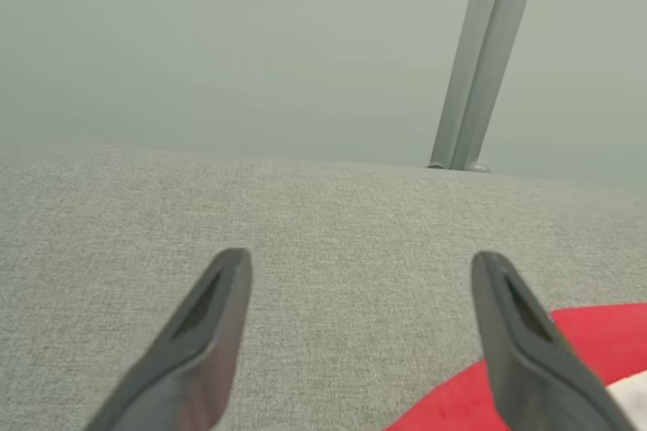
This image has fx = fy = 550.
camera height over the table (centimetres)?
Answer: ~18.3 centimeters
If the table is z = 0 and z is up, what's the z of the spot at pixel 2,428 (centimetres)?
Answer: ~0.0 centimeters
